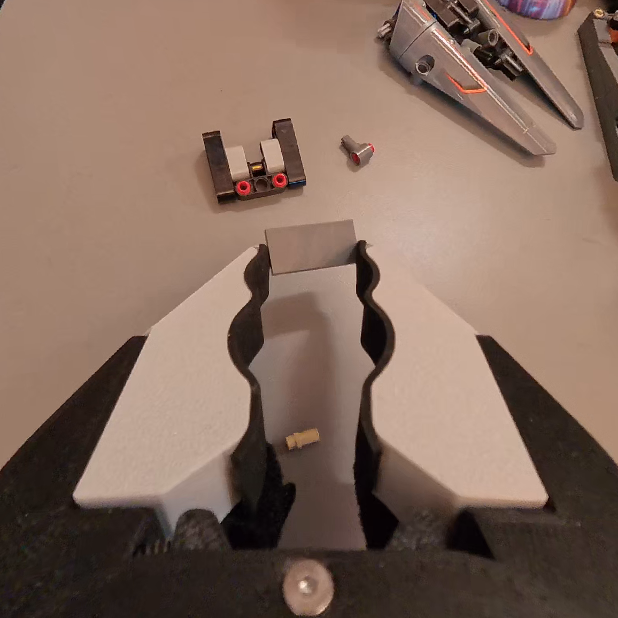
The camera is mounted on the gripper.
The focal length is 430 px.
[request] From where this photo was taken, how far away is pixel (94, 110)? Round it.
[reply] 0.20 metres
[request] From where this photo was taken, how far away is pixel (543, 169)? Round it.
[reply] 0.21 metres
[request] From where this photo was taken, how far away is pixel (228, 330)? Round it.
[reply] 0.09 metres
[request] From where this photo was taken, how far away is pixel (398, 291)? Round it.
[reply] 0.11 metres
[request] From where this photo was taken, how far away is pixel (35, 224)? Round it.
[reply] 0.18 metres
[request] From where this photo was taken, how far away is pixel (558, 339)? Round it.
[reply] 0.18 metres
